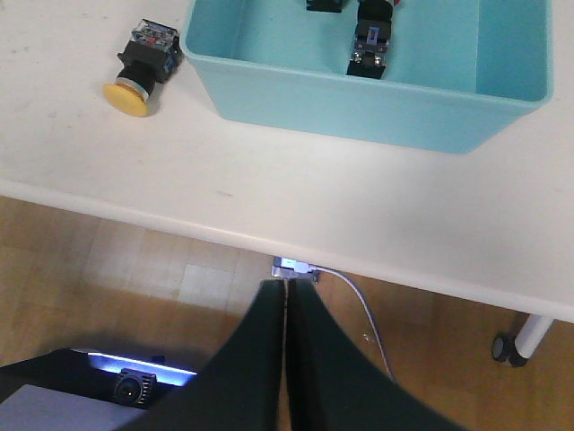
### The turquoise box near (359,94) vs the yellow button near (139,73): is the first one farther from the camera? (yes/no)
no

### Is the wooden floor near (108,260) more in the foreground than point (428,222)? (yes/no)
no

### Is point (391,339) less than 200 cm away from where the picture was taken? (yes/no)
yes

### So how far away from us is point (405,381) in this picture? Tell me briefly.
Approximately 114.6 cm.

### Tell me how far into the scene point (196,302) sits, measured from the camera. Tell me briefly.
Maybe 113.8 cm.

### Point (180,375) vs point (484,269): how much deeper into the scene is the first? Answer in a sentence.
I'd say 62.4 cm.

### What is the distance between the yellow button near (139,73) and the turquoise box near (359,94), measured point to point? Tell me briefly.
About 18.8 cm apart.

